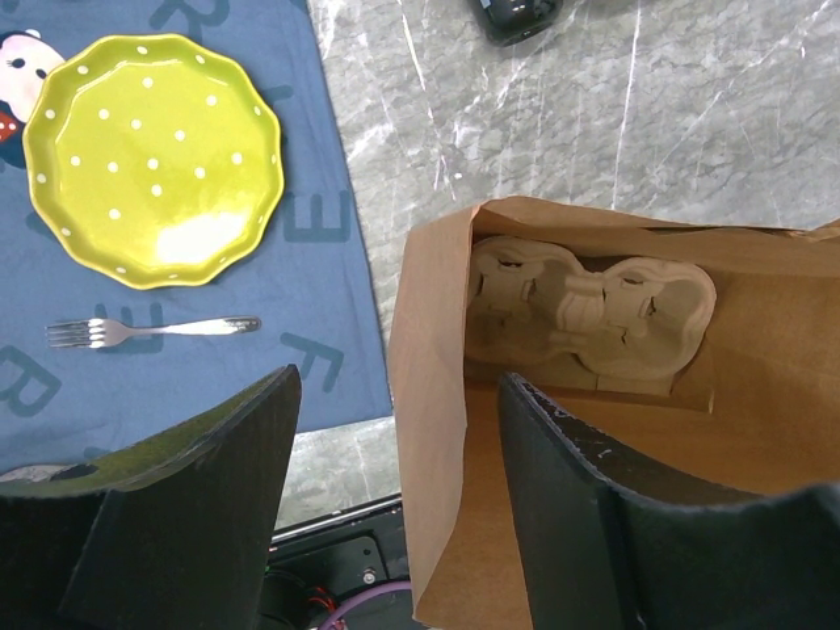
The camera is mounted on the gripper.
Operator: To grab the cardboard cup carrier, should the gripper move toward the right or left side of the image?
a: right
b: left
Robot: a
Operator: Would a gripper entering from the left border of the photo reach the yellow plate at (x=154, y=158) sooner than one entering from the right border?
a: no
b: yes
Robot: b
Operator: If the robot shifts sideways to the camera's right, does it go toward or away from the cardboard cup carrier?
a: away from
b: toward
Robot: b
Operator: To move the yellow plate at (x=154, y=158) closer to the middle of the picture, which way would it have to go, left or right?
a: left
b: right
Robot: b
